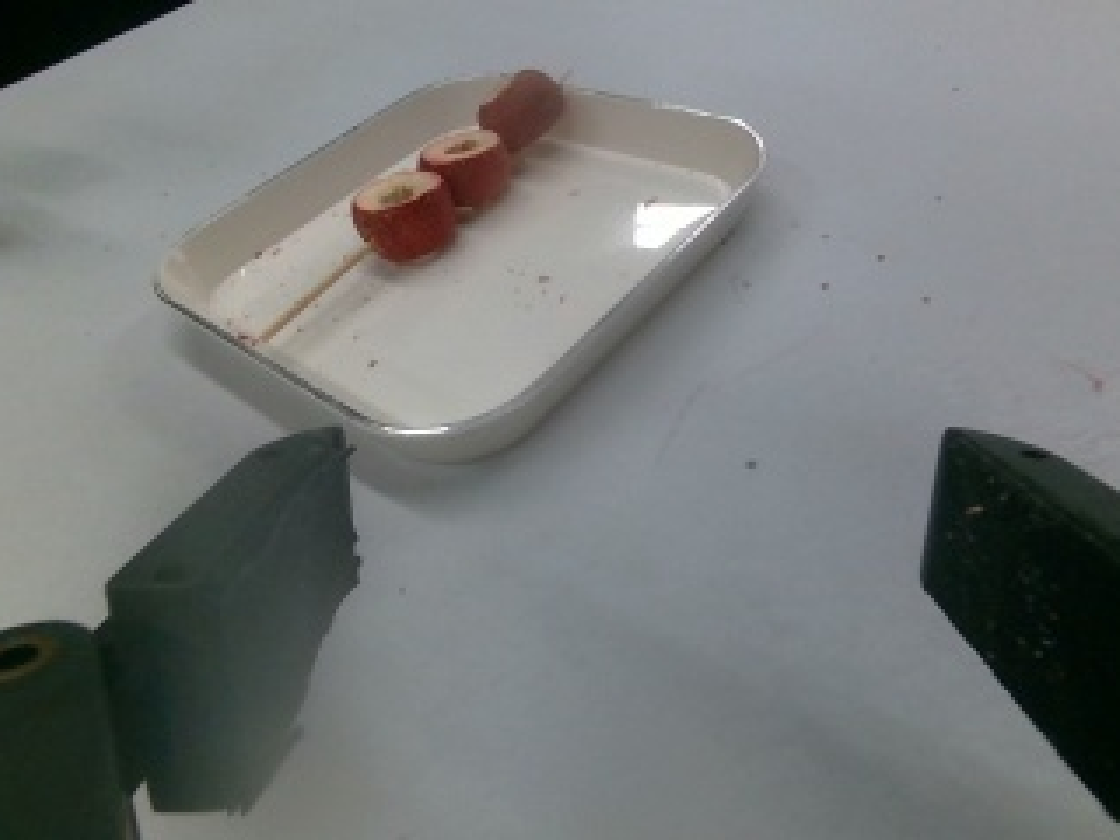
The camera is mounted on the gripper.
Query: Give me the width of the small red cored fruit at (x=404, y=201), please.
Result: Around 29 mm across.
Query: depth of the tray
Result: It's 208 mm away.
